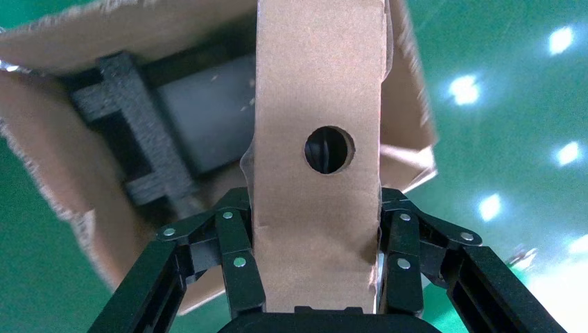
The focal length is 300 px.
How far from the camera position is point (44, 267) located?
50.6 centimetres

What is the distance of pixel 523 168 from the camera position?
687mm

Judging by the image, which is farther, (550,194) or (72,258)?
(550,194)

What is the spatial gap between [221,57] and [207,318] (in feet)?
1.599

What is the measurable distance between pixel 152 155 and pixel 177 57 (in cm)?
16.7

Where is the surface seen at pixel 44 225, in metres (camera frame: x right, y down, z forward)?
(-0.414, 0.091, 0.492)

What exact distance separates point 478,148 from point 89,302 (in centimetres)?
81.8

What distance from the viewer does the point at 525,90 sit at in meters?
0.639

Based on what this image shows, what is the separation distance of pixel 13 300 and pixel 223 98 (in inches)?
19.43

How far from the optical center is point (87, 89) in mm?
395

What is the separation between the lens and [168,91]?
20.68 inches

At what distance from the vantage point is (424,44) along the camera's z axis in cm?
56.3

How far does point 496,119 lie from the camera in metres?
0.638

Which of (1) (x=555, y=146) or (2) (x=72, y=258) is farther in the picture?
(1) (x=555, y=146)

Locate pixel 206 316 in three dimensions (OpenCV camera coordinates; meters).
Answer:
(-0.171, 0.281, 0.578)

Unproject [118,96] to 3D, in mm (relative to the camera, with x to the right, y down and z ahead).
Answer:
(-237, -98, 400)

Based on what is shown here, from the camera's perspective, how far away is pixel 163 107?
1.726ft

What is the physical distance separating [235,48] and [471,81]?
0.465 meters

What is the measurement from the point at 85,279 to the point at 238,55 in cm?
48.1

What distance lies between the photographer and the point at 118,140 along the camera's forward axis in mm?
447

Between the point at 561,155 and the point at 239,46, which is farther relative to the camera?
the point at 561,155
